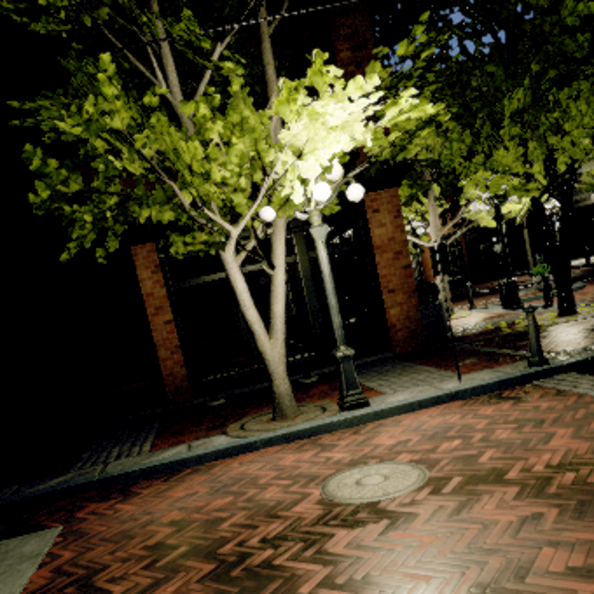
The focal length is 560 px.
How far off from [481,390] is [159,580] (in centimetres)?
538

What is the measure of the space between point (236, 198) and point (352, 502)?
448cm

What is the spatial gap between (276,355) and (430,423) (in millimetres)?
2479

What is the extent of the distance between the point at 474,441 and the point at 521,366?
120 inches

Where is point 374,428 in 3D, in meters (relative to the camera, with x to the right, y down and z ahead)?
(1.00, 1.75, 7.25)

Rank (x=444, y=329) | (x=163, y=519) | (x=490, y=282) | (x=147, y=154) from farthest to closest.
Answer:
(x=490, y=282), (x=444, y=329), (x=147, y=154), (x=163, y=519)

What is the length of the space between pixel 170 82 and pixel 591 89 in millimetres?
7959

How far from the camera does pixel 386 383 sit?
944 centimetres

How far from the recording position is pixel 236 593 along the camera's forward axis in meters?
3.61

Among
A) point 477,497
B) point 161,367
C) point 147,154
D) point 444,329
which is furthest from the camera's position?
point 444,329

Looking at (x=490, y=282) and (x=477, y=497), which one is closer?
(x=477, y=497)

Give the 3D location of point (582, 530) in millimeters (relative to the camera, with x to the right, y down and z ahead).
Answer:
(1874, 1552, 3683)

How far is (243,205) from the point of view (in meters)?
7.85

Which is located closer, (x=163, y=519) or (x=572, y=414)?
(x=163, y=519)

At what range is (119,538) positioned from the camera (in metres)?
5.03

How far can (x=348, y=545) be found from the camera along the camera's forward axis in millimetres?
4033

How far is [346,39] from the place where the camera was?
12627 mm

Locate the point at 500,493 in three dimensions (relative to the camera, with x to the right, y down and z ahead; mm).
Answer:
(1633, 1604, 4496)

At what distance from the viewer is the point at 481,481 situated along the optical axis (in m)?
4.83

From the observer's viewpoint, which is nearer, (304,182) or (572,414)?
(572,414)

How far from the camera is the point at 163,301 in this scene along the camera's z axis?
11651 mm

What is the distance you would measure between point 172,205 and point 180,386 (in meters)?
5.09

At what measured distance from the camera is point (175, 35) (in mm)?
7077
